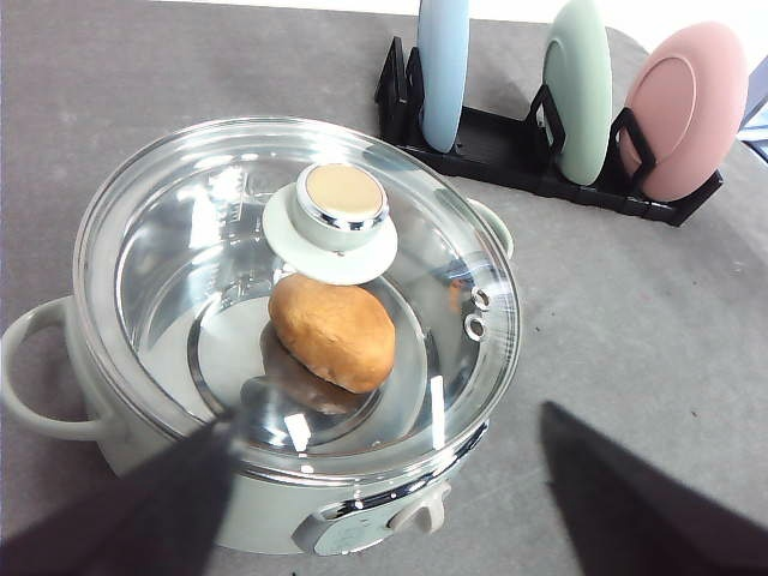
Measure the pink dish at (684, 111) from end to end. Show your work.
True size ≈ 17.1 cm
Opposite edges: (677, 31), (702, 184)
Size in pixels = √((702 - 677)² + (184 - 31)²) = 155 px
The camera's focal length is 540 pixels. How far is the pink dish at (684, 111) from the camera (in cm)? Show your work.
Depth = focal length · true size / size in pixels = 540 · 17.1 / 155 = 59.6 cm
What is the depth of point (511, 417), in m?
0.457
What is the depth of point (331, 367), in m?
0.345
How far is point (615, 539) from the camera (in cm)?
9.2
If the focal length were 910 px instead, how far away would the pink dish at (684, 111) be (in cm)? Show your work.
Depth = focal length · true size / size in pixels = 910 · 17.1 / 155 = 100.4 cm
